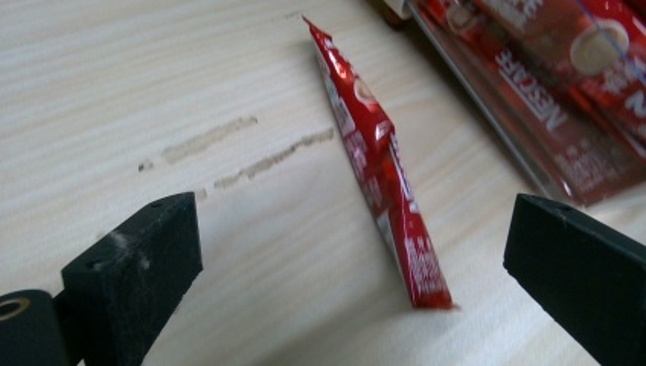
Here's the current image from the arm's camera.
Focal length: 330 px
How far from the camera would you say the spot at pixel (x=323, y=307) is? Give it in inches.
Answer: 5.0 in
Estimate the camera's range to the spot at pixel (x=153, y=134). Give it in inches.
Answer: 5.9 in
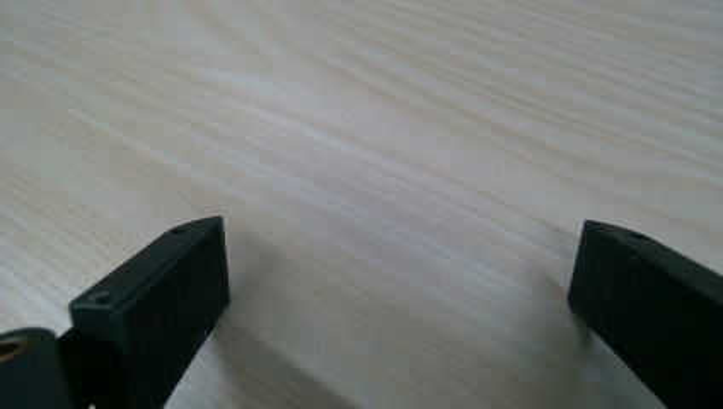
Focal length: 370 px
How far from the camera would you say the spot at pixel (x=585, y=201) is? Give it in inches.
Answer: 4.5 in
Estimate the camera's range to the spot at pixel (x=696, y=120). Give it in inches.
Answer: 5.0 in
